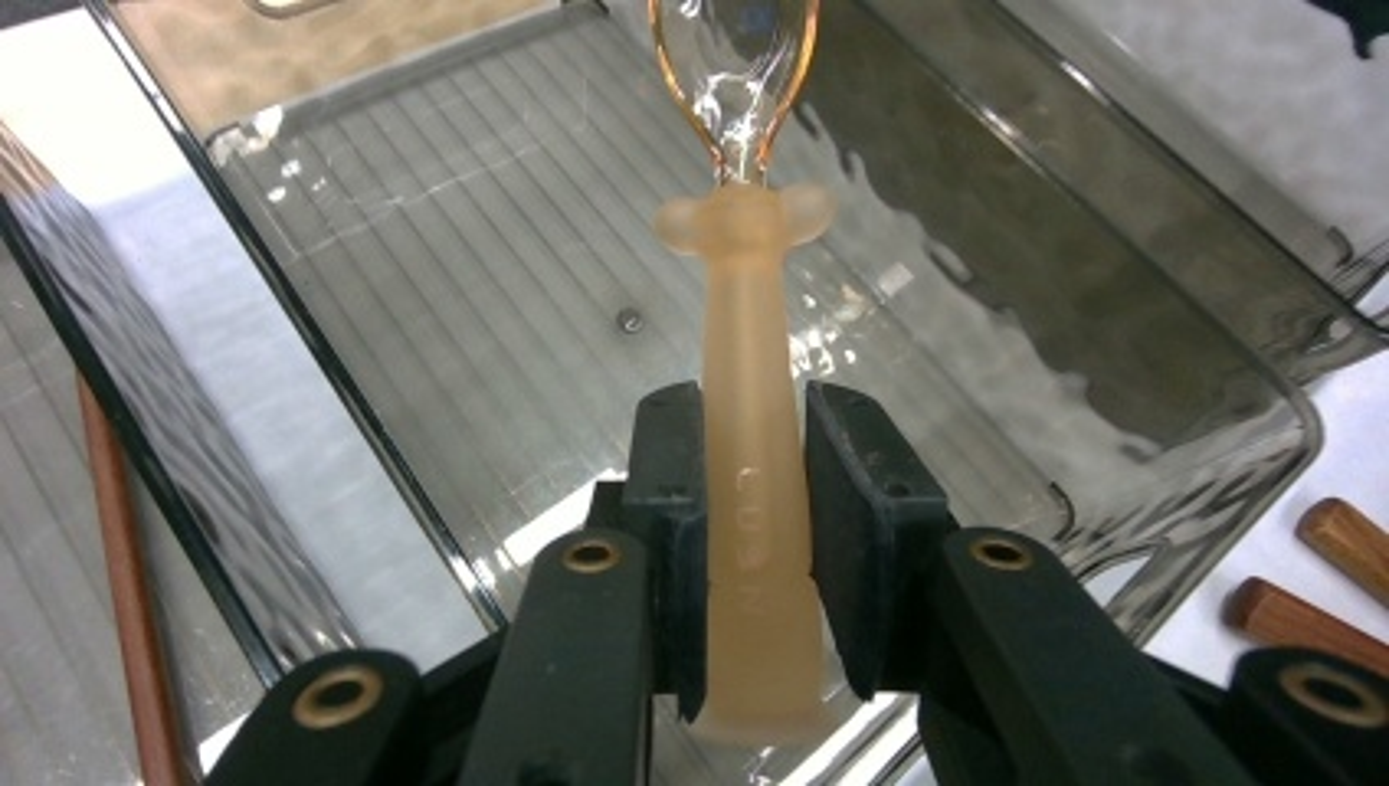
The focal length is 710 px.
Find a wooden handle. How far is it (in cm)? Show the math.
Location: (1338, 532)
Opposite edges: (1338, 569), (1372, 525)
Apparent size = √((1372 - 1338)² + (569 - 525)²) = 56 px
Actual size ≈ 1.6 cm
Depth = focal length · actual size / apparent size = 710 · 1.6 / 56 = 20.3 cm
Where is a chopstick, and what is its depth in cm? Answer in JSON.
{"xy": [135, 630], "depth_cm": 15.9}
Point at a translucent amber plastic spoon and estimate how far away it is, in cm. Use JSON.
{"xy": [758, 679], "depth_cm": 7.9}
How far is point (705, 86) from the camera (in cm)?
10.0
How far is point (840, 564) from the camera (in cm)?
7.7
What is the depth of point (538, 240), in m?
0.225
